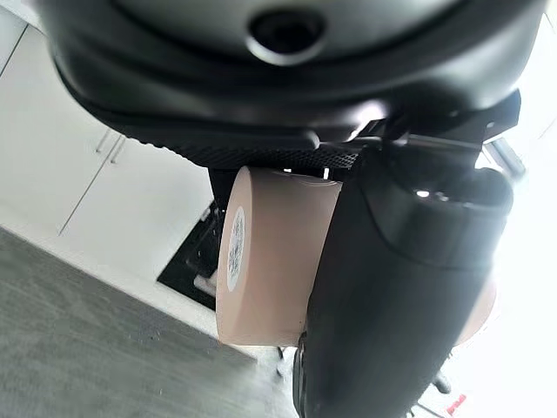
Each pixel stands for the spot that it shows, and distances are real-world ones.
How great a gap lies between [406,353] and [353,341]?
0.013 m

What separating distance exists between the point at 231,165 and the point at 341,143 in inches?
1.60

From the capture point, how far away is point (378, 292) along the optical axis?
63 mm

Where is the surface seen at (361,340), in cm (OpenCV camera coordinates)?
(1.8, 3.1, 6.6)

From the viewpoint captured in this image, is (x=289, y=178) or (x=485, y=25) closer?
(x=485, y=25)

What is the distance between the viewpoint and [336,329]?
0.071 metres

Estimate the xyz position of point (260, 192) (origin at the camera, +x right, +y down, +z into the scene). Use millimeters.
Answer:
(-10, -9, 87)

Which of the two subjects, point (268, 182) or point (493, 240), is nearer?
point (493, 240)

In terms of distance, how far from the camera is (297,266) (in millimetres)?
82

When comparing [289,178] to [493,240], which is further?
[289,178]

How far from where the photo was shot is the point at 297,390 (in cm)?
8.7

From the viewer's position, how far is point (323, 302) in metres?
0.076

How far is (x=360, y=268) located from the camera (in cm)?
6.5

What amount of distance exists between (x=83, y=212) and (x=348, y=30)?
1149 mm

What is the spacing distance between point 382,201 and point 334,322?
3.5 centimetres

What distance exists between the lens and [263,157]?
0.286 feet

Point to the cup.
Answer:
[270, 262]

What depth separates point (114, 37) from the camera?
44mm
